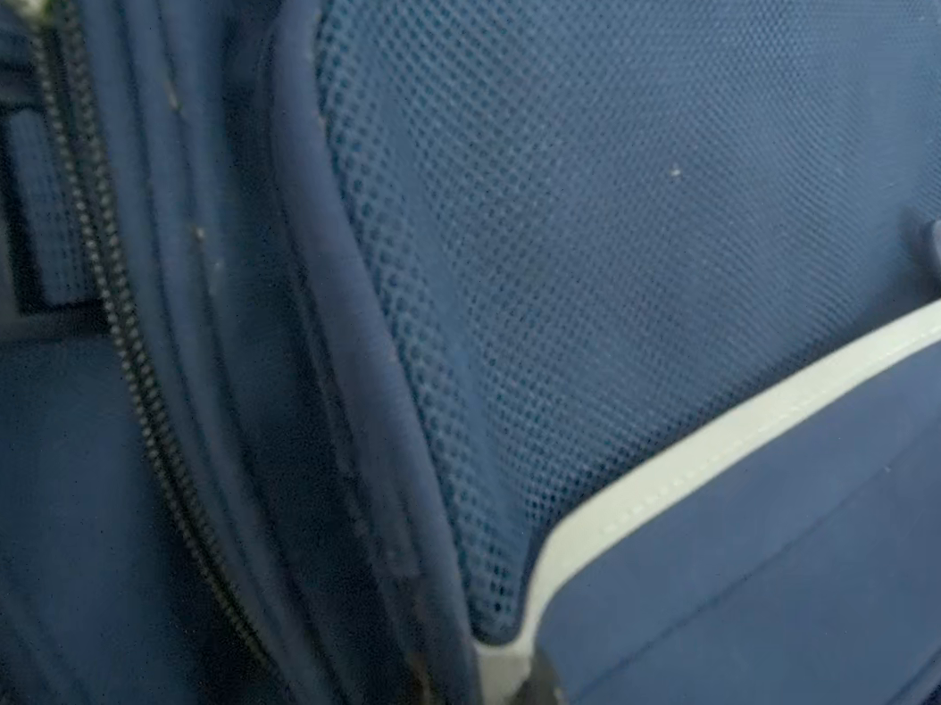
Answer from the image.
Which way should the black zipper at pixel [61, 47] slide to get farther from the centre of the photo, right or left? -> Left
Relative to the black zipper at pixel [61, 47], is steering to the left a move away from or toward it? -> Toward
